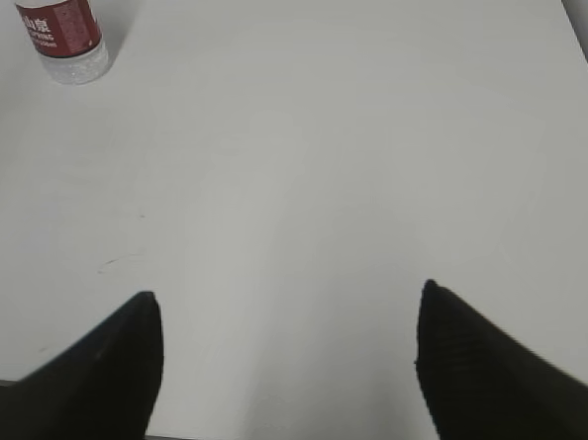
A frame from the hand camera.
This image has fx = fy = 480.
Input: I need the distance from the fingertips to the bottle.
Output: 413 mm
